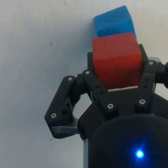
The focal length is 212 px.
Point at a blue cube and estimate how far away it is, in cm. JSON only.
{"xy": [114, 21], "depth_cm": 28.1}
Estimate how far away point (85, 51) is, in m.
0.354
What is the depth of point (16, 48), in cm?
34.6
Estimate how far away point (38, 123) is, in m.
0.462
